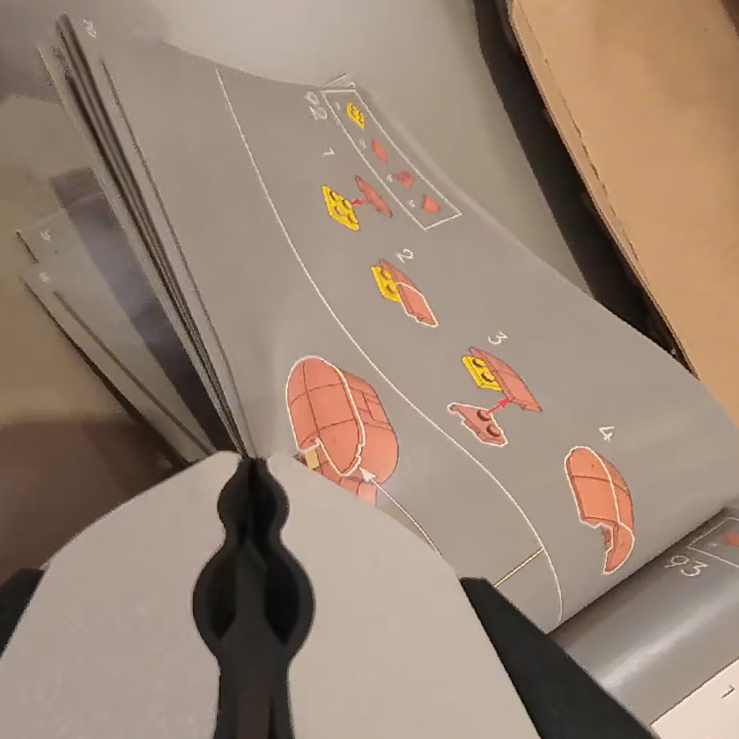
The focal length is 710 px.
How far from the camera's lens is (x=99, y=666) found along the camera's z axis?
0.072m

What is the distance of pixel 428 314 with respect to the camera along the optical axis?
191 mm

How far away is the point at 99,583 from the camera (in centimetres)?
8.5

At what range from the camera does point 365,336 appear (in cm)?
17.4

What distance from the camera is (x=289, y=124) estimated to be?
209 millimetres

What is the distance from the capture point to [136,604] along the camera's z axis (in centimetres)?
8.2

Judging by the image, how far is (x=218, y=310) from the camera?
0.155 metres
